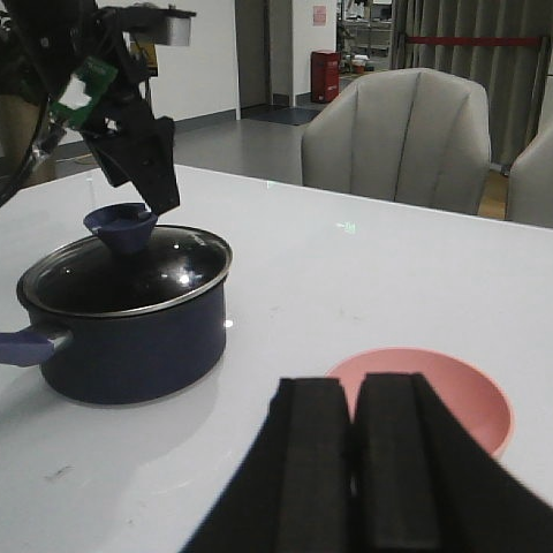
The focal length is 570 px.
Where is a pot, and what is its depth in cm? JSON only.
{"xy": [123, 304], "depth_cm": 43.7}
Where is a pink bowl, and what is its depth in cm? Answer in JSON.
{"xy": [474, 398], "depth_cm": 43.3}
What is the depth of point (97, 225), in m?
0.467
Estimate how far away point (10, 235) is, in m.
0.792
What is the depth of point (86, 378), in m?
0.454
